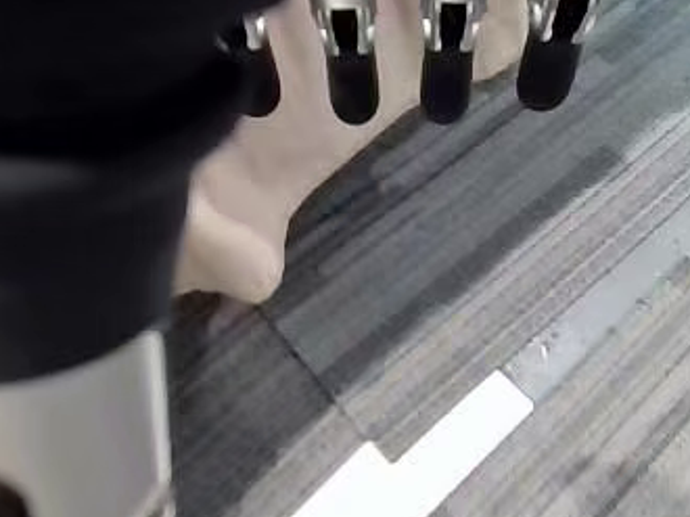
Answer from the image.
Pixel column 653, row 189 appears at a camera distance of 666 millimeters.
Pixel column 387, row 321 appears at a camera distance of 640 millimeters.
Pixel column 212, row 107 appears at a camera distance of 69 millimeters.
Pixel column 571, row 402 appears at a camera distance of 569 millimeters.
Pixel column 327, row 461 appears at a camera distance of 586 millimeters.
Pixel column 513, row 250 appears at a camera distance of 655 millimeters.
